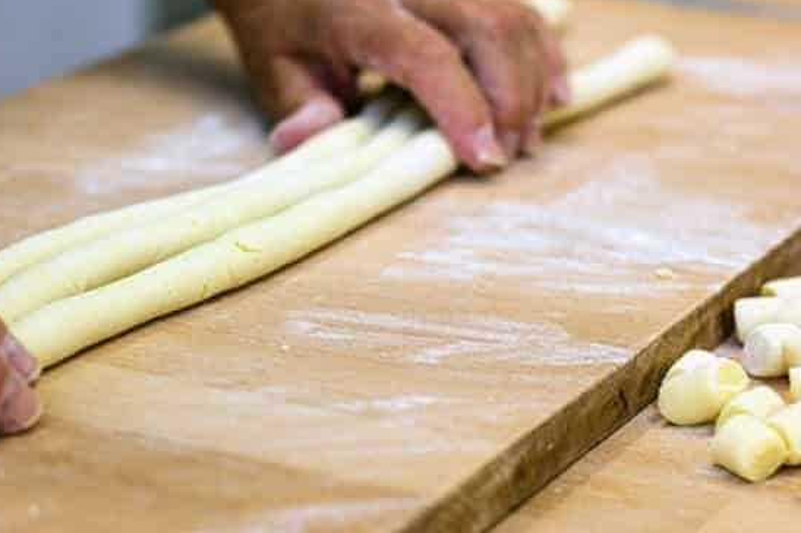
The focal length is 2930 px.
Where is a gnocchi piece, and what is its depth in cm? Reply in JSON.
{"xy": [702, 391], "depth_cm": 88.5}
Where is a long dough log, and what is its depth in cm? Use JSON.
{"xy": [256, 235], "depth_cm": 96.8}
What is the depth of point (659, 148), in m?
1.108
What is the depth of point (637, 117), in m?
1.151
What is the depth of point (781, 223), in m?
1.025
